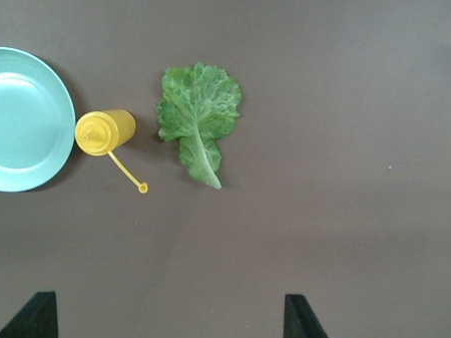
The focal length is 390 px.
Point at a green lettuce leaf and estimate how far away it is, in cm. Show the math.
Position in the image: (199, 114)
Edges: (182, 165), (209, 66)
Span in the image = sqrt((209 - 182)^2 + (165 - 66)^2) = 103 px
Physical span: about 14.0 cm
Distance from the camera = focal length * physical span / span in the image = 390 * 14.0 / 103 = 53.0 cm
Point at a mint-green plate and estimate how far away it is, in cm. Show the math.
Position in the image: (5, 118)
Edges: (4, 47), (4, 191)
Span in the image = 191 - 47 = 144 px
Physical span: about 19.8 cm
Distance from the camera = focal length * physical span / span in the image = 390 * 19.8 / 144 = 53.6 cm
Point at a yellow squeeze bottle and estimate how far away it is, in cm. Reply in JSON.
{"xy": [106, 132], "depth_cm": 40.3}
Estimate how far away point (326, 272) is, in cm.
58.5
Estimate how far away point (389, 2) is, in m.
0.518
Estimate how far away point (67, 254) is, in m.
0.587
